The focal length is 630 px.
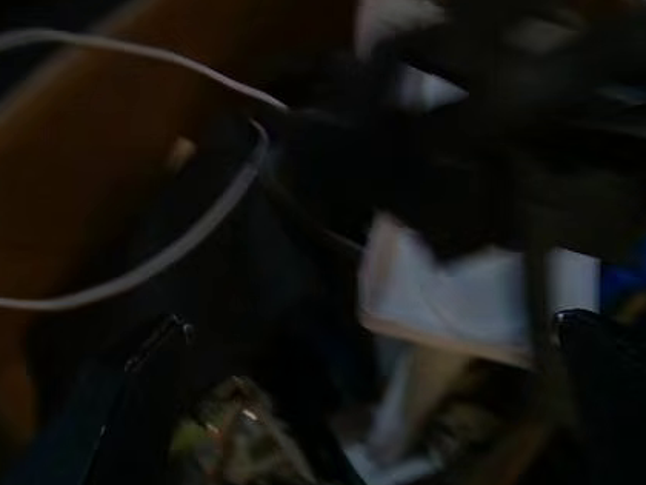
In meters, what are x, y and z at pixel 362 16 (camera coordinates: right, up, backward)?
(0.024, 0.135, -0.375)

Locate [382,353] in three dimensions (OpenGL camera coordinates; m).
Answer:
(0.032, -0.059, -0.331)

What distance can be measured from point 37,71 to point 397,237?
0.21 meters

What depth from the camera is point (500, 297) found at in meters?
0.28

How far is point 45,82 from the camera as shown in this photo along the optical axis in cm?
32.3

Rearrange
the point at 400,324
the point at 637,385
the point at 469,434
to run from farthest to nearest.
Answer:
1. the point at 469,434
2. the point at 400,324
3. the point at 637,385

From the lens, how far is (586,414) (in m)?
0.10

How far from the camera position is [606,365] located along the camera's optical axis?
9.1cm

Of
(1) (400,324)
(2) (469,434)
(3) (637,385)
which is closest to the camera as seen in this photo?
(3) (637,385)

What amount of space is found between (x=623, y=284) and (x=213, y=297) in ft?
0.64

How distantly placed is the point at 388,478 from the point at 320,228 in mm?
142

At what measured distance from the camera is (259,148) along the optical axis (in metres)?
0.31

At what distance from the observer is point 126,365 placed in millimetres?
83

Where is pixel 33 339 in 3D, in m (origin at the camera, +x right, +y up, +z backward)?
(-0.187, -0.063, -0.401)

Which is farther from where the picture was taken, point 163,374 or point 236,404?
point 236,404

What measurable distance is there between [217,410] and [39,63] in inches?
8.64

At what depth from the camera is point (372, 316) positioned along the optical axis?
0.869 feet

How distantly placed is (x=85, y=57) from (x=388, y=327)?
0.702 feet

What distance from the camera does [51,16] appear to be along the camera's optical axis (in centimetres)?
35.6

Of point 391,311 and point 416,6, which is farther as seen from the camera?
point 416,6

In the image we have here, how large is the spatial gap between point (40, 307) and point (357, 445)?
0.22m

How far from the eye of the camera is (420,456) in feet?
1.08

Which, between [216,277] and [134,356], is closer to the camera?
[134,356]
